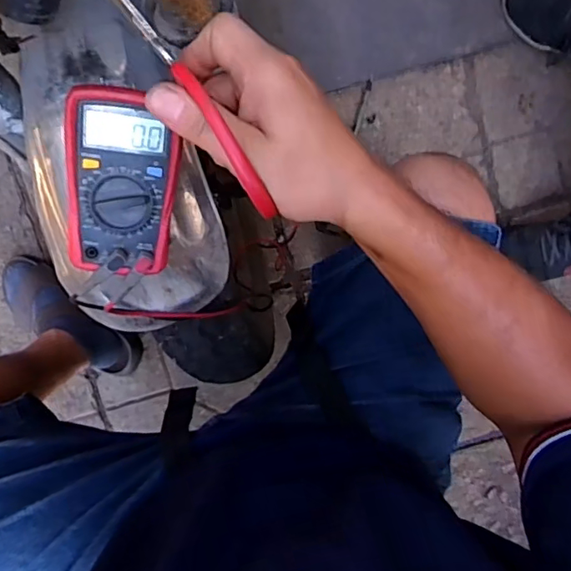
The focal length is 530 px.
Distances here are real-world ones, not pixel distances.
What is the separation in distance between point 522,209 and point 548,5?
0.354 meters

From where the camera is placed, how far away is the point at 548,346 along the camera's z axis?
338 millimetres

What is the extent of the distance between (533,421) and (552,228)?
2.256 feet

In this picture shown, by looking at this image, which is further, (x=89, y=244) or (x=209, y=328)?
(x=209, y=328)

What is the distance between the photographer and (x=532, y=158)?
1.014m

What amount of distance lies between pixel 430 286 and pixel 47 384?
0.600 meters

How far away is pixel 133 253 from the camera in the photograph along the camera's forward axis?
39.8 centimetres

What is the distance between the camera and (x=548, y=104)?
3.252ft

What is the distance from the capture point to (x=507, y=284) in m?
0.333

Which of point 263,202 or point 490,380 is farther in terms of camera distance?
point 490,380

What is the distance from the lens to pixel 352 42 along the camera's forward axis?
93.3 centimetres

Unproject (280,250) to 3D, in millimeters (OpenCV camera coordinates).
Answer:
(-8, -64, 957)

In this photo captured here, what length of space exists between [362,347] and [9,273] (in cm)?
66.7

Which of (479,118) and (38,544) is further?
(479,118)

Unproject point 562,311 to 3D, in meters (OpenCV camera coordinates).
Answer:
(0.182, 0.017, 0.352)

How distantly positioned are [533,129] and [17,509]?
3.307ft

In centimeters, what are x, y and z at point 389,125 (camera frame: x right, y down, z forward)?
(18.9, -29.1, 97.4)

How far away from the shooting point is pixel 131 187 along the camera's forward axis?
0.378 meters

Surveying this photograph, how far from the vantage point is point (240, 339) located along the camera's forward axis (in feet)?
1.852

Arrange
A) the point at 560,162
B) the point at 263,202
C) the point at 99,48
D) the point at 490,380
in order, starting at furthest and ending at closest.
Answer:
1. the point at 560,162
2. the point at 99,48
3. the point at 490,380
4. the point at 263,202

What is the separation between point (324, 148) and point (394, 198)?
51 millimetres

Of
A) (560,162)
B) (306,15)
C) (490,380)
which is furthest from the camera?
(560,162)

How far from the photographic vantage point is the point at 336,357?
20.98 inches
